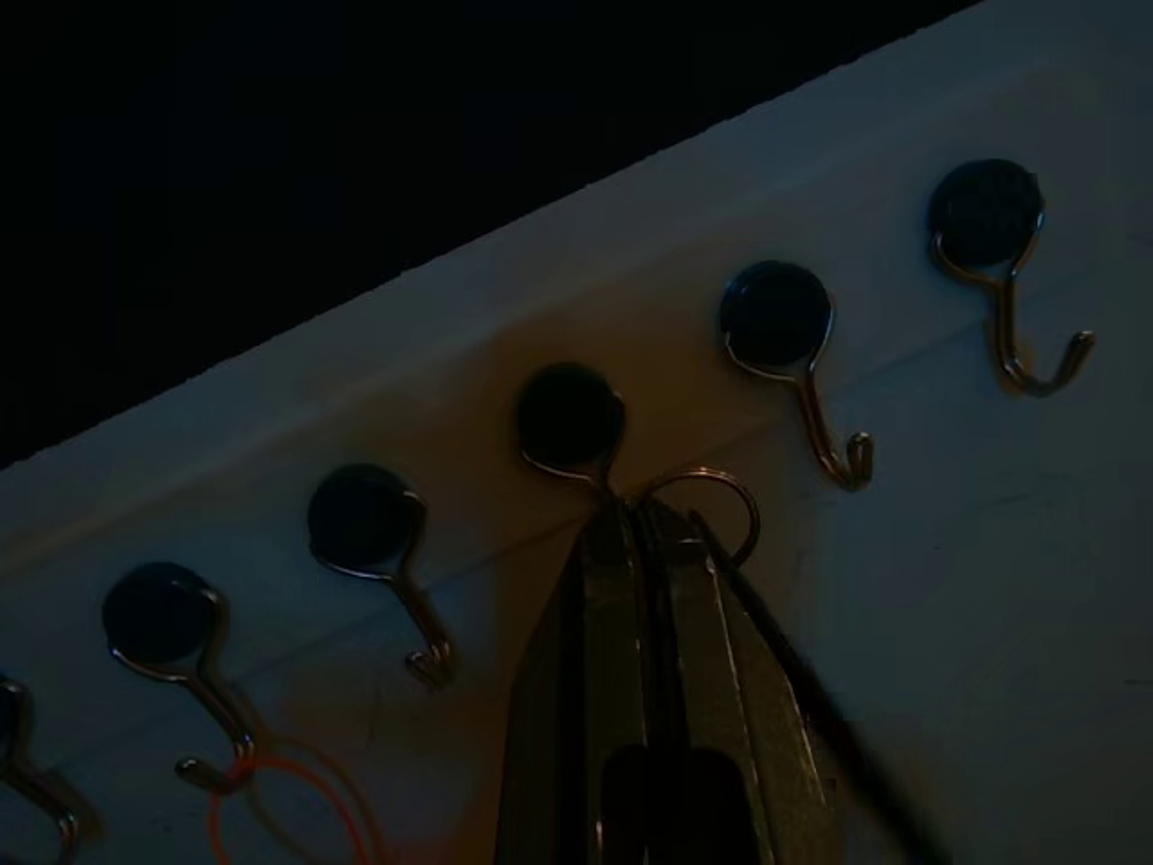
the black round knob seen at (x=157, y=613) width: 1.9 cm
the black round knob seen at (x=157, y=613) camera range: 12.4 cm
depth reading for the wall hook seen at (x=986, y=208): 11.7 cm
